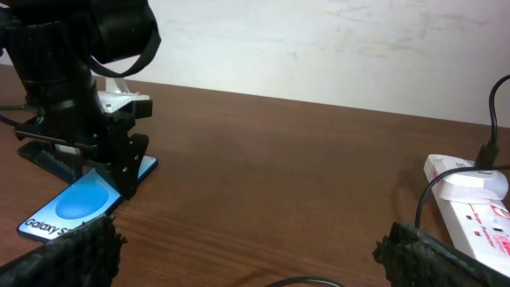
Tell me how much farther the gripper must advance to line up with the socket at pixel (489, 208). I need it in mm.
Roughly 177 millimeters.
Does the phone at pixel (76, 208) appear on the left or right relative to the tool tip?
Easy: left.
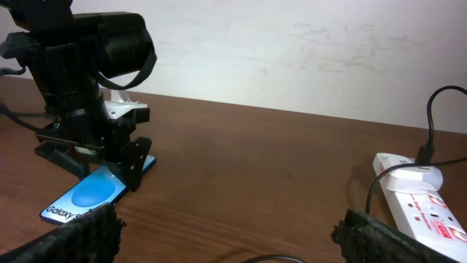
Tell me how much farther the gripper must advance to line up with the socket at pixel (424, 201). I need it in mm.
Roughly 170 millimeters.
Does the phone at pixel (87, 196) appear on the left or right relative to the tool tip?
Easy: left.
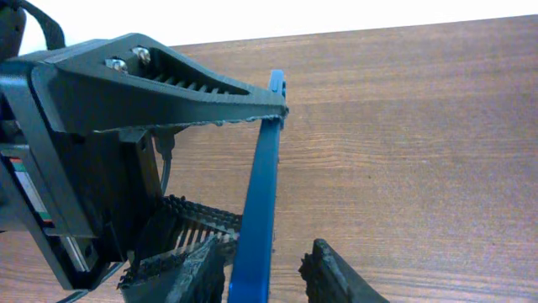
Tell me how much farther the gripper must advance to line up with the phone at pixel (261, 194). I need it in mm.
Roughly 7 millimeters.
